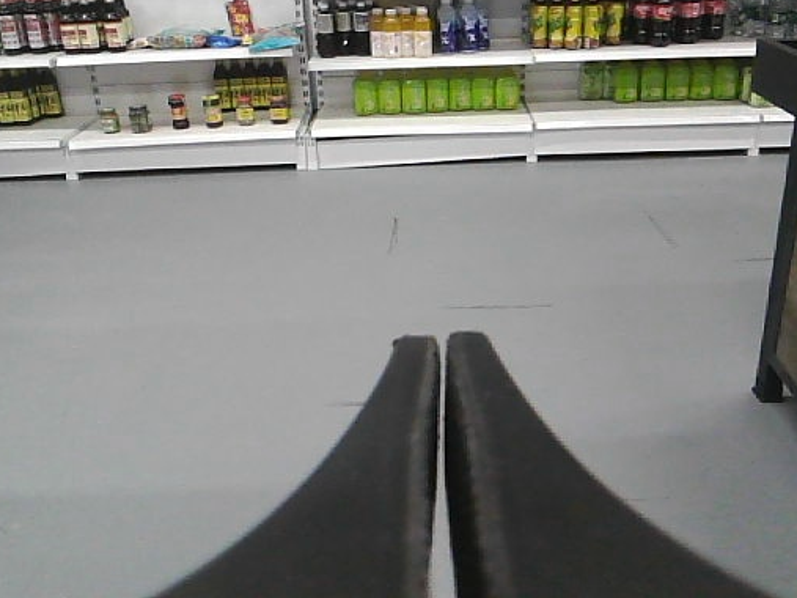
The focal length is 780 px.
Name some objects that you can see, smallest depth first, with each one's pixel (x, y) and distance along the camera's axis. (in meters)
white shelf: [706, 49]; 3.052 m
small glass jar: [140, 120]; 3.135 m
small glass jar: [213, 109]; 3.157 m
small glass jar: [109, 118]; 3.159 m
small glass jar: [246, 114]; 3.165 m
green bottle: [365, 88]; 3.207 m
green bottle: [436, 87]; 3.215 m
green bottle: [459, 87]; 3.217 m
green bottle: [701, 70]; 3.220 m
green bottle: [678, 73]; 3.225 m
green bottle: [653, 73]; 3.225 m
green bottle: [626, 76]; 3.233 m

